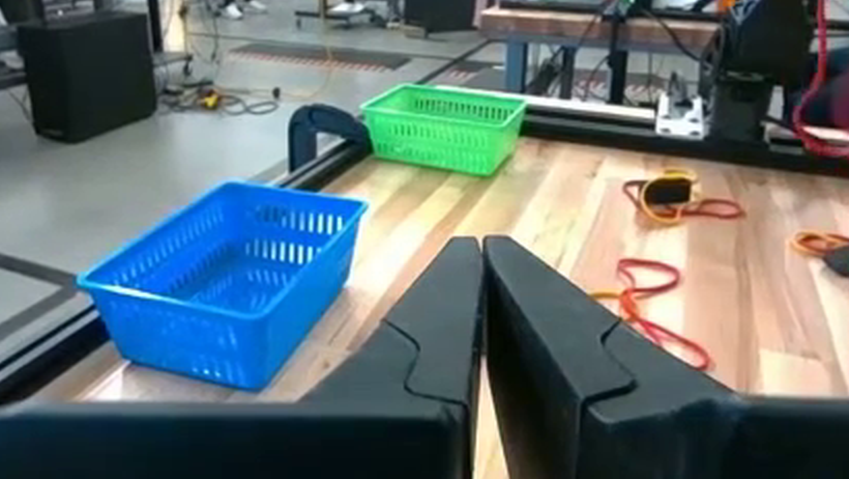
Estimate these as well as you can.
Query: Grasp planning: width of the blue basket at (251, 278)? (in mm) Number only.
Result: 168
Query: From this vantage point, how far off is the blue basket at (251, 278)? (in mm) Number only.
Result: 465
